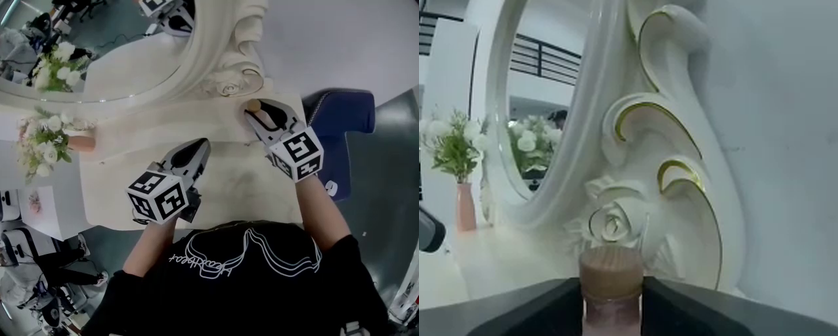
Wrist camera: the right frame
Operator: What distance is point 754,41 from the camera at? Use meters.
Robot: About 0.135 meters from the camera.
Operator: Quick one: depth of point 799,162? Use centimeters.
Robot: Point 799,162 sits about 12.1 centimeters away.
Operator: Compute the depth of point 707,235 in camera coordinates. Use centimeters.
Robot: Roughly 12.4 centimeters from the viewpoint.
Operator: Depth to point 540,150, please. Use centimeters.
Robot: Its depth is about 49.1 centimeters.
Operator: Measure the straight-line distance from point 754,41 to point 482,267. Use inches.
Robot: Around 18.1 inches.
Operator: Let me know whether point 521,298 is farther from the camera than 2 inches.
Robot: yes
